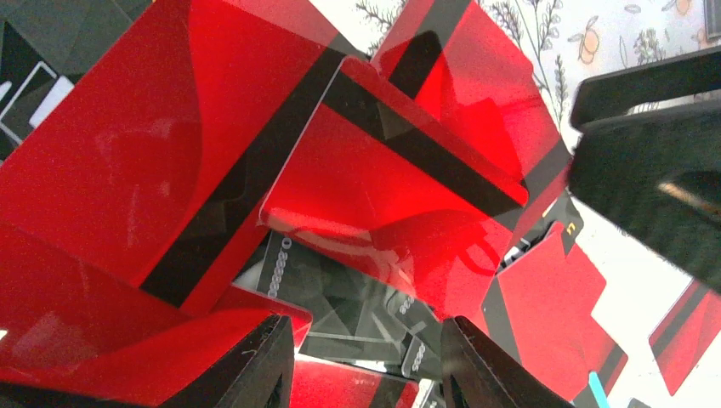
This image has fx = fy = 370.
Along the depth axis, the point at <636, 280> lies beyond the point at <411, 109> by 6.8 cm.
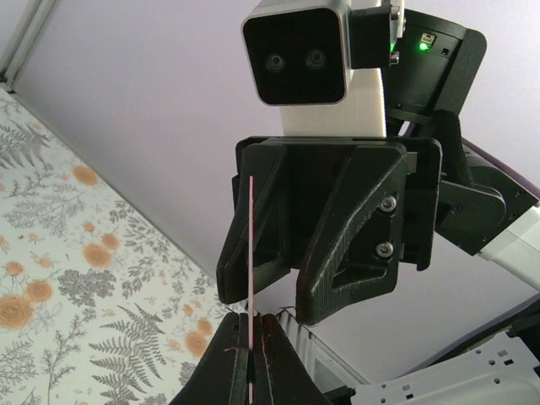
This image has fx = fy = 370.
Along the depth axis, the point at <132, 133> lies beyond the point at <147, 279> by 13.3 cm.
